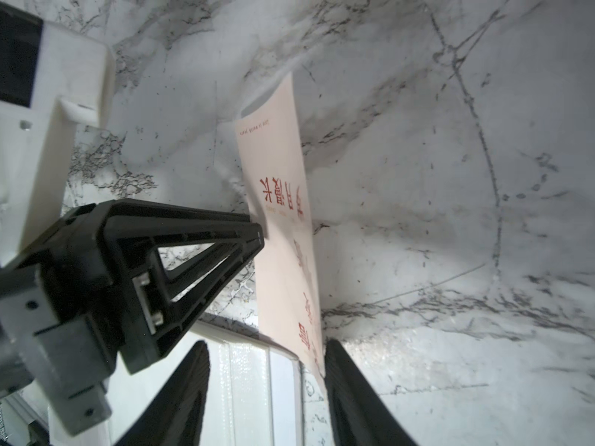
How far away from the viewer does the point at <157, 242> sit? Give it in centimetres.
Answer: 11.1cm
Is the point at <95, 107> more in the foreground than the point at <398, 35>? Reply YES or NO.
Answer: YES
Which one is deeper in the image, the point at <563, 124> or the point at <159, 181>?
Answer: the point at <159, 181>
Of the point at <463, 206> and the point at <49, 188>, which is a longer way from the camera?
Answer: the point at <463, 206>
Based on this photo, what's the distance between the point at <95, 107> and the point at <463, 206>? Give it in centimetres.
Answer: 16.1cm
